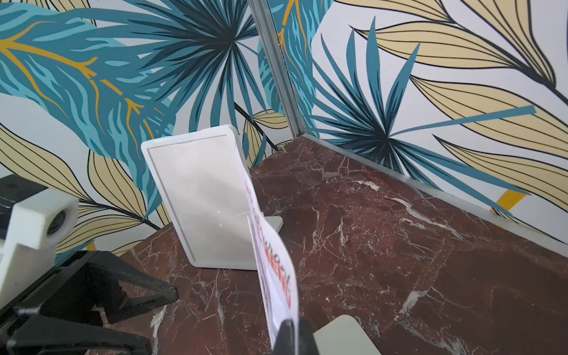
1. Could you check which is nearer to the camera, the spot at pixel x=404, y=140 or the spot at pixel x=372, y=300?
The spot at pixel x=372, y=300 is in front.
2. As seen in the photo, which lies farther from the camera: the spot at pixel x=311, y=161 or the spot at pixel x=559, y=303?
The spot at pixel x=311, y=161 is the more distant one.
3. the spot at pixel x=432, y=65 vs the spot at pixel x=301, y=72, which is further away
The spot at pixel x=301, y=72, it's more distant.
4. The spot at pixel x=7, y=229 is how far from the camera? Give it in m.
The depth is 0.176 meters.
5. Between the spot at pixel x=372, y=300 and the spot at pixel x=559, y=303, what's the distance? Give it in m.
approx 0.190 meters
